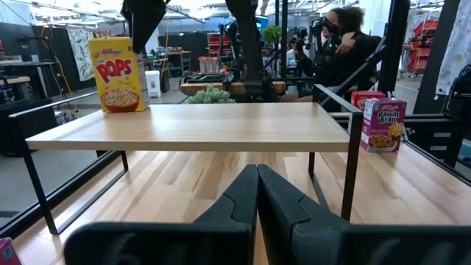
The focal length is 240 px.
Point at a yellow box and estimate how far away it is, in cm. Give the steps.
Position in the image: (118, 65)
Edges: (114, 38), (124, 111)
Size in pixels = √((124 - 114)² + (111 - 38)²) = 74 px
Real size ≈ 12.0 cm
Depth = focal length · real size / size in pixels = 240 · 12.0 / 74 = 38.9 cm
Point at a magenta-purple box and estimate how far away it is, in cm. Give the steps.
Position in the image: (385, 110)
Edges: (380, 151), (386, 98)
Size in pixels = √((386 - 380)² + (151 - 98)²) = 53 px
Real size ≈ 12.7 cm
Depth = focal length · real size / size in pixels = 240 · 12.7 / 53 = 57.5 cm
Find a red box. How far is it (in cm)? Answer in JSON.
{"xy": [360, 96], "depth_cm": 62.5}
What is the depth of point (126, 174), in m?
0.520
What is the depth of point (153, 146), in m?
0.284
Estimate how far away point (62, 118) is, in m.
3.381
